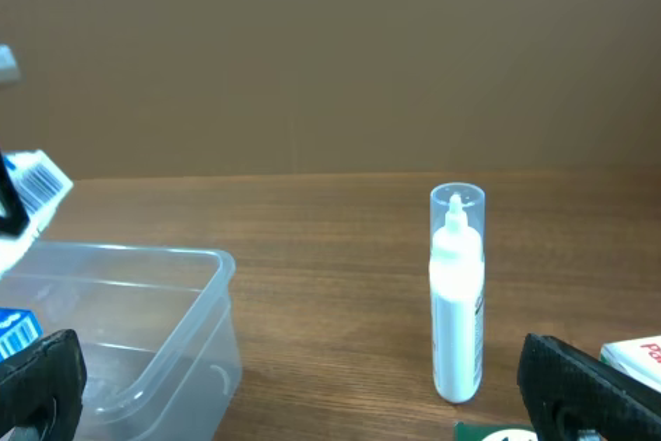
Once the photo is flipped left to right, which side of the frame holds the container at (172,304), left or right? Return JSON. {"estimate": "right"}
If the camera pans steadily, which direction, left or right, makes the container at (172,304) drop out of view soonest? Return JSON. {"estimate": "right"}
